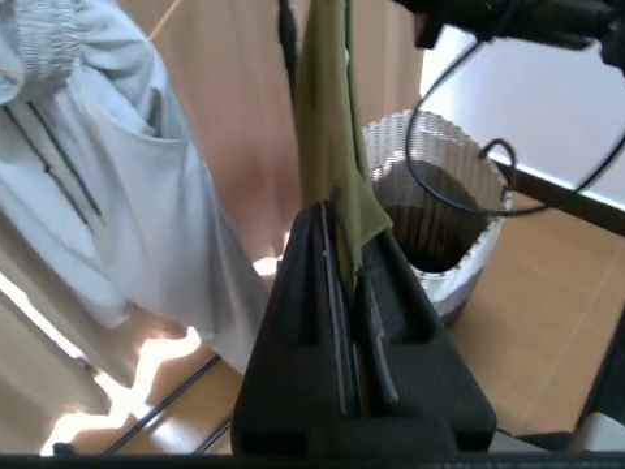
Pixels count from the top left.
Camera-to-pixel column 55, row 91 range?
39.1 cm
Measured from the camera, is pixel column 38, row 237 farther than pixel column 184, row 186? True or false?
True
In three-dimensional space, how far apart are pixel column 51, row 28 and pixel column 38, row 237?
44.2 cm
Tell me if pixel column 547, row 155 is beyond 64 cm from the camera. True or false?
True
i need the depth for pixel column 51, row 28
33.0 cm
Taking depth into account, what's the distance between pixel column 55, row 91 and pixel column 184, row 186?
14.6 cm
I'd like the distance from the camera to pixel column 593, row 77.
114.9 cm
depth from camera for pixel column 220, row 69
74.4 cm
